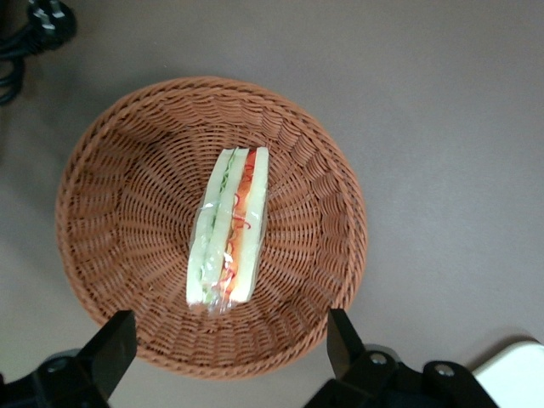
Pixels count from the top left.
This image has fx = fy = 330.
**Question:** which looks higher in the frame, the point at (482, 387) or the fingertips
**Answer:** The fingertips are higher in the frame.

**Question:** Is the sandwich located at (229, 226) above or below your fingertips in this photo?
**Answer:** In the photo, the sandwich located at (229, 226) is above the fingertips.

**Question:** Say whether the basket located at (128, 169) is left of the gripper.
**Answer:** yes

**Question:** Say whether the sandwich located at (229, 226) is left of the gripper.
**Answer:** yes

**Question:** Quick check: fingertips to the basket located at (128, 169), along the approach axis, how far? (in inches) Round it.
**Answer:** It's 7 inches.

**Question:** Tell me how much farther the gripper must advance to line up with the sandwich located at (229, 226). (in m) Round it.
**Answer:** 0.10 metres in the pointing direction.

